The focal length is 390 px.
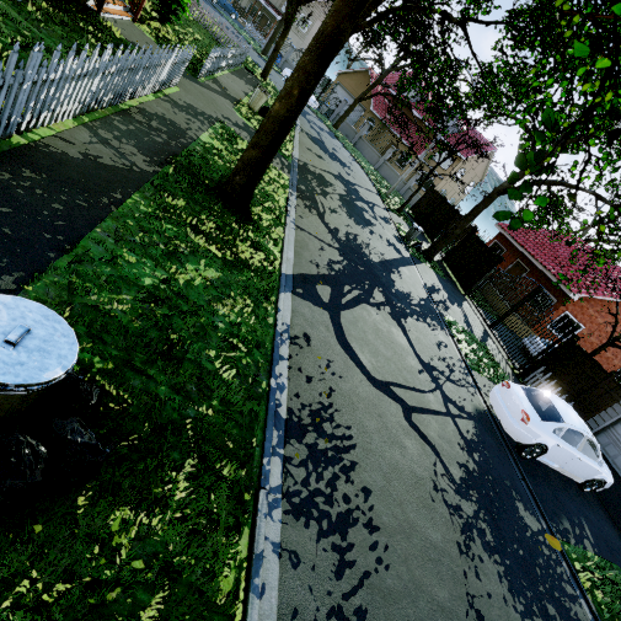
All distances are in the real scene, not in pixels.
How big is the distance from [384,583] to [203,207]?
658 centimetres

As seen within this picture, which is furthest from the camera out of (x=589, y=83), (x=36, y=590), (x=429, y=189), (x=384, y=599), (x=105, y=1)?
(x=429, y=189)

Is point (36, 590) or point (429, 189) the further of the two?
point (429, 189)

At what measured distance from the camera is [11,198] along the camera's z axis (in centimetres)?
451

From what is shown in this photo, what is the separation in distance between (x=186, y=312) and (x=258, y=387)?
1.34 m

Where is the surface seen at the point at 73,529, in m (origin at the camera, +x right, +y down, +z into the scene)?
(-1.57, 1.46, 2.63)

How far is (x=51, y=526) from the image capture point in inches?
103

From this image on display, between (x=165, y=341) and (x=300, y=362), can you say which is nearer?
(x=165, y=341)

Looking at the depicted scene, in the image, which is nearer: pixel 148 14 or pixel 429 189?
pixel 148 14

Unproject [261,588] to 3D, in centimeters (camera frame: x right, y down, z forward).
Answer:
(-42, 241, 332)

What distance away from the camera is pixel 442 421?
26.4 feet

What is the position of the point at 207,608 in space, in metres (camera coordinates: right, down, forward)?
(-0.77, 2.24, 2.90)

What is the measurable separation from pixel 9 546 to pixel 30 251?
2.83m

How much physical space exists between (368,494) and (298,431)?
4.07 ft

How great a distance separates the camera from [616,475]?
12136 millimetres

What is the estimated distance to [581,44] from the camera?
226 cm

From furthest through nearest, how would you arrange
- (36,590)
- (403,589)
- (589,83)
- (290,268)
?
(290,268) > (589,83) > (403,589) > (36,590)

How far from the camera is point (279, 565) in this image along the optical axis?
11.7ft

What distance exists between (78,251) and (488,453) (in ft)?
28.2

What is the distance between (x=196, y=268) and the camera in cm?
591

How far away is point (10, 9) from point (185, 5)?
359 inches

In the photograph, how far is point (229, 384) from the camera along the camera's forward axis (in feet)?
15.7

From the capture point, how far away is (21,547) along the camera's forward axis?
7.78ft
